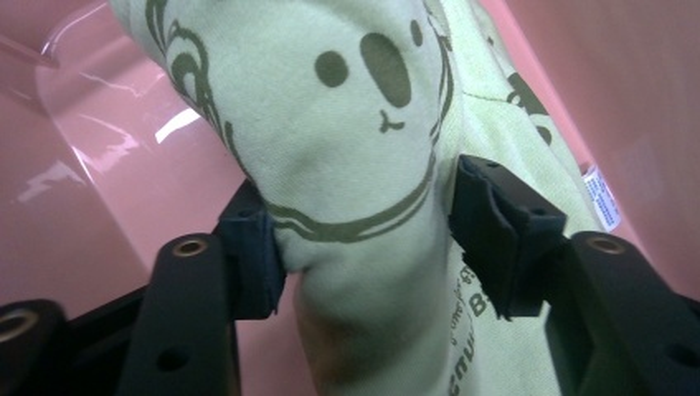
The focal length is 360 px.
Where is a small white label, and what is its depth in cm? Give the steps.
Location: (605, 198)
Endpoints: (588, 171), (616, 227)
Apparent size = √((616 - 588)² + (227 - 171)²) = 63 px
Physical size ≈ 2.6 cm
Distance from the camera = focal length · physical size / apparent size = 360 · 2.6 / 63 = 14.9 cm
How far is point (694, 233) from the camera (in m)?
0.131
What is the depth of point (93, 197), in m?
0.132
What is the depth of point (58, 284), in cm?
12.6
